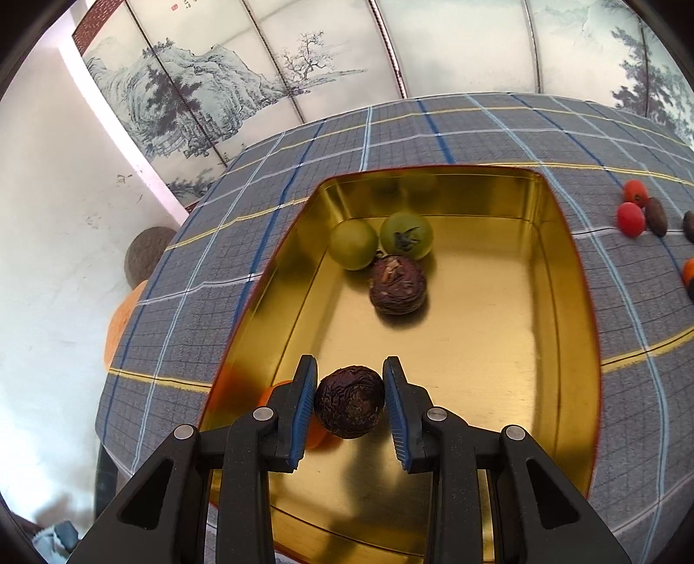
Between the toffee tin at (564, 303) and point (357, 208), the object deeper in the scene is point (357, 208).
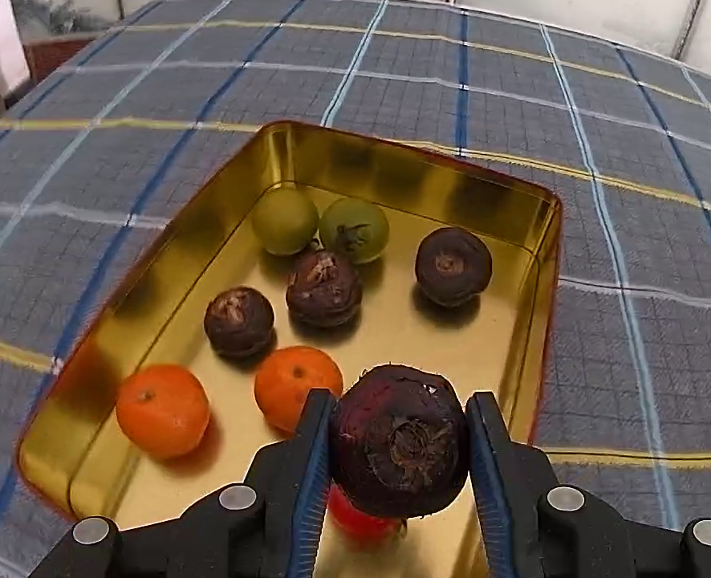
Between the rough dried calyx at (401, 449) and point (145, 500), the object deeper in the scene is point (145, 500).
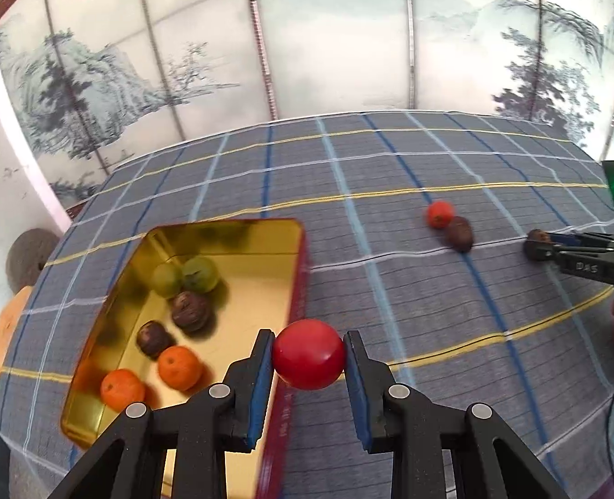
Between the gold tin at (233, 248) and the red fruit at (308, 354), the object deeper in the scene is the gold tin.
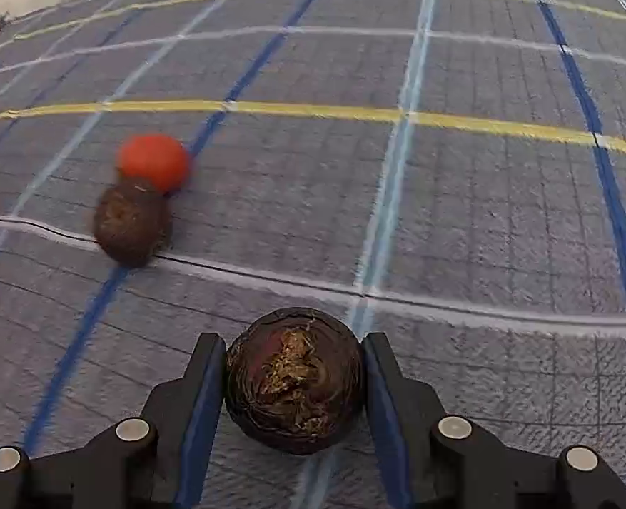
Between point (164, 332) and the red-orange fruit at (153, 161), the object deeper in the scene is the red-orange fruit at (153, 161).
